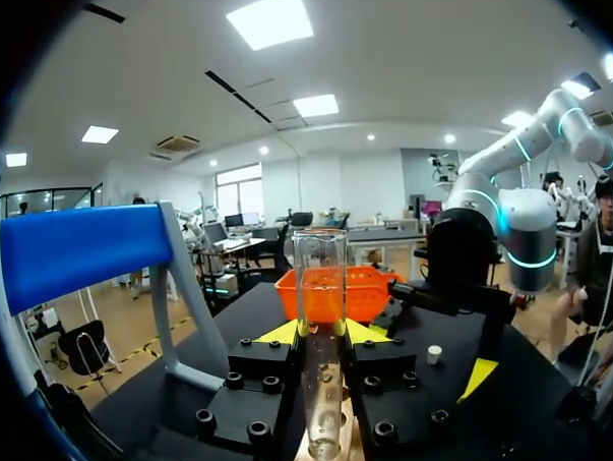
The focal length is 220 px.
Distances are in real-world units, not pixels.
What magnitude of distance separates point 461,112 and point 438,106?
0.503m

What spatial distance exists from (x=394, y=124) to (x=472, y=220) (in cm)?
405.6

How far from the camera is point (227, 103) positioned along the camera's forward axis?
8.181 ft

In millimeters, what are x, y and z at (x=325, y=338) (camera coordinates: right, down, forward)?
(7, 43, 79)

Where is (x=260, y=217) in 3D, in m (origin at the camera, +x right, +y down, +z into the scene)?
(-1.173, -0.342, 5.463)

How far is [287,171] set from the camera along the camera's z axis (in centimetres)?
522.6

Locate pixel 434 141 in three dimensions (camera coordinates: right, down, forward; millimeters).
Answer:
(2908, -2096, 4057)

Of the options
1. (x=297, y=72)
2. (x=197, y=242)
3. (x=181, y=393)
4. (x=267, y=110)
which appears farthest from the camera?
(x=267, y=110)

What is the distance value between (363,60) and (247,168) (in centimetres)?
422.6

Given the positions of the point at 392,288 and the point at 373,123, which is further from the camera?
the point at 373,123

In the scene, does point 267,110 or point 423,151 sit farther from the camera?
point 423,151

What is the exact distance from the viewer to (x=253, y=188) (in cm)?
543.5

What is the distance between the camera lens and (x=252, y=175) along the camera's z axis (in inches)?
212.68

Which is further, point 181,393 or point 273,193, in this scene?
point 273,193

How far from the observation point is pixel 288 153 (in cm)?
503.0

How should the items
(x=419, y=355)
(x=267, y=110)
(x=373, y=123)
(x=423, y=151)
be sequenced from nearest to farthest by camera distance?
(x=419, y=355), (x=267, y=110), (x=373, y=123), (x=423, y=151)

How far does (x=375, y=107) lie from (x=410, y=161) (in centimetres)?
230.2

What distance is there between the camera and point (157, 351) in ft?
4.292

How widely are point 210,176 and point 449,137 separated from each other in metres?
6.202

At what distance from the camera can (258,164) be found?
5.342 meters

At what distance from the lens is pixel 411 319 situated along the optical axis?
40.2 centimetres

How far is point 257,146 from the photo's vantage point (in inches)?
169.16

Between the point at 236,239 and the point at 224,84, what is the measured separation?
74.19 inches
